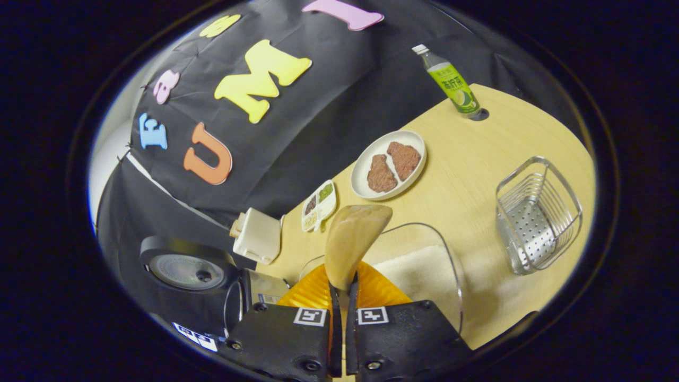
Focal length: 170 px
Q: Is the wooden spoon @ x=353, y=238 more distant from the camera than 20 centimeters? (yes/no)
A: no
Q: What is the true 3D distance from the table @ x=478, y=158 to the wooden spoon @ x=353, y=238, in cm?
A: 28.2
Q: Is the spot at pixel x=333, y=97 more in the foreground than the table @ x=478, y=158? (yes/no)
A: no
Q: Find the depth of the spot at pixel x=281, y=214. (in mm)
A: 848
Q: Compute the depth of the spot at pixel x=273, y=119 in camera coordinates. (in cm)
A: 54.1
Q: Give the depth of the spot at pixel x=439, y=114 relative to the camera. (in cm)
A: 34.3
